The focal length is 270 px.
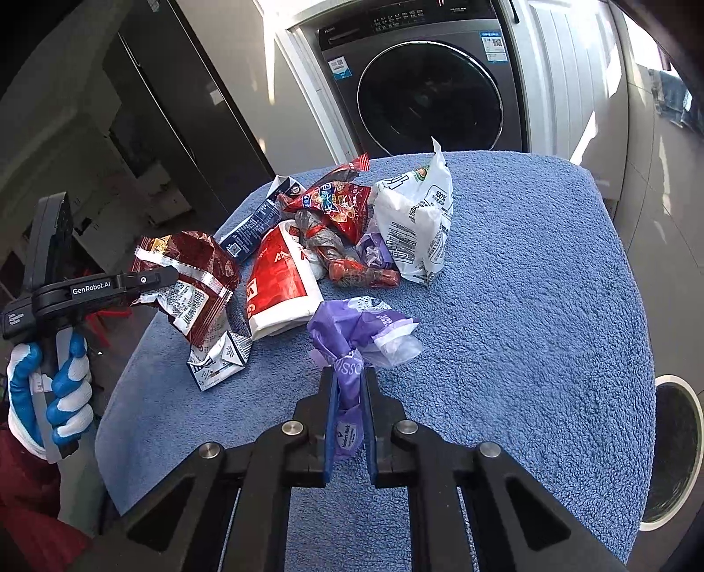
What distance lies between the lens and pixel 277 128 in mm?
875

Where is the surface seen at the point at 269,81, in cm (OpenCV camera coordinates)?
(-27.8, -81.2, 69.4)

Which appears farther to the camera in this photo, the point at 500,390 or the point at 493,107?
the point at 493,107

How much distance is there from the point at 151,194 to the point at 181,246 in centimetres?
353.6

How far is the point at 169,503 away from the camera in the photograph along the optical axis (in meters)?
0.044

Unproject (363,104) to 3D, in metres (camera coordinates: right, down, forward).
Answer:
(0.056, -0.692, 0.735)

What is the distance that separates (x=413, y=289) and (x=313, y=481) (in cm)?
17.0

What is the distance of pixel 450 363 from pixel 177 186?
2025 millimetres

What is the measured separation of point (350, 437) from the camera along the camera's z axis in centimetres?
12.9

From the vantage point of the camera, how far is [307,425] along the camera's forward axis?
3.13 inches

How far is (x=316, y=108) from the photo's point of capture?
0.777m

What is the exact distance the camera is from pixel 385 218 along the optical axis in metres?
0.196

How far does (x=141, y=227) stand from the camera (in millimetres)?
3254

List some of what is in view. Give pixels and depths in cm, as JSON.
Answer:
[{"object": "white bag", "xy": [418, 224], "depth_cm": 16.8}, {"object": "crumpled purple wrapper", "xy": [356, 330], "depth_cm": 13.9}, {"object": "red snack bag", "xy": [339, 198], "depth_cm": 26.2}]

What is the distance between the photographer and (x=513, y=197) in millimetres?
232

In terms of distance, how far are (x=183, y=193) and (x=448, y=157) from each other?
1.874 meters

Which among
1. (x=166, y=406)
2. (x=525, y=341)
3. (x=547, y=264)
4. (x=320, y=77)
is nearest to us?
(x=525, y=341)

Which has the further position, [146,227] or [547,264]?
[146,227]
